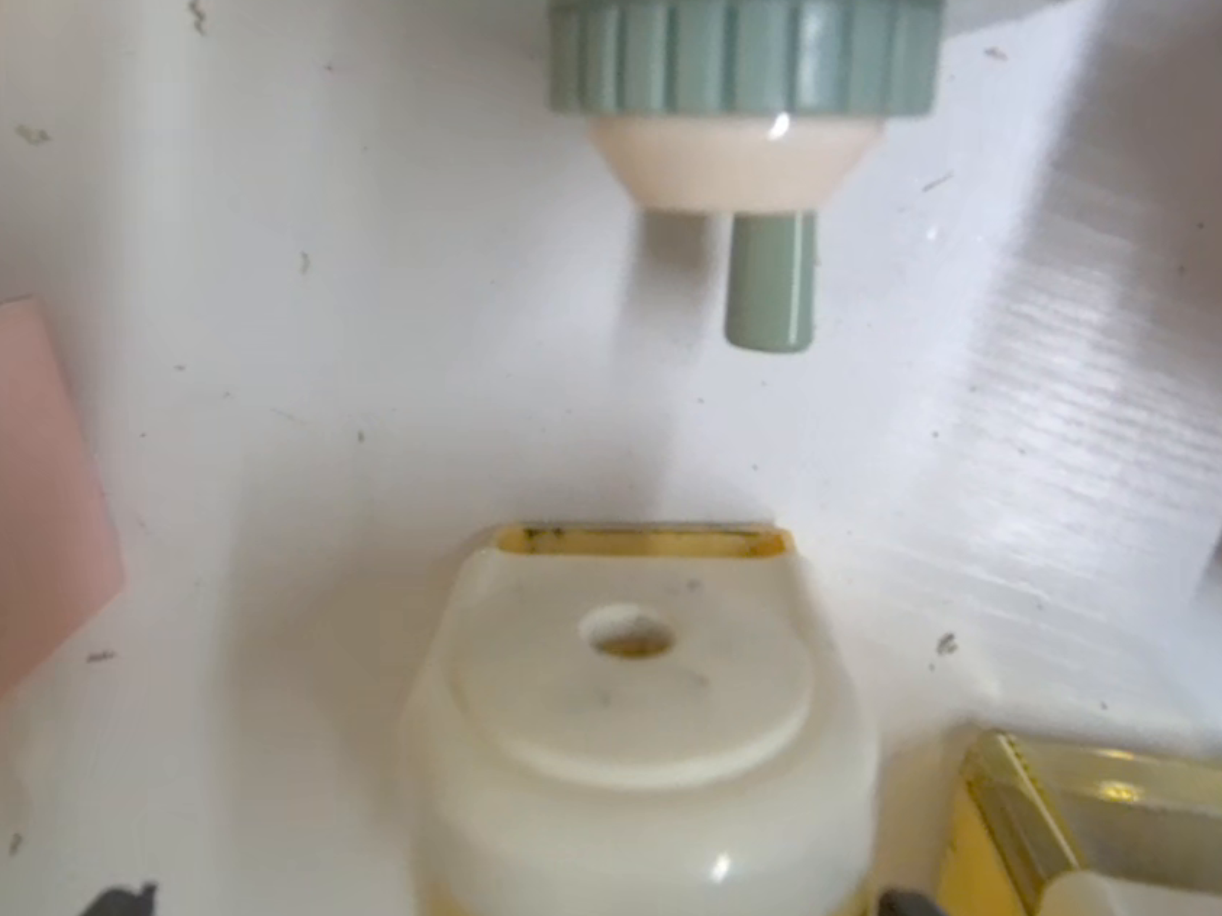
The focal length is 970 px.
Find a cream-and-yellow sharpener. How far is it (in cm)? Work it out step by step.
Pixel: (639, 748)
Edges: (419, 896), (867, 896)
Size in the image = 867 - 419 = 448 px
Real size ≈ 4.0 cm
Distance from the camera = focal length * real size / size in the image = 970 * 4.0 / 448 = 8.7 cm
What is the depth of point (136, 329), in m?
0.16
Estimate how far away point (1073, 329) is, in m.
0.14
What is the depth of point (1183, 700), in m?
0.15
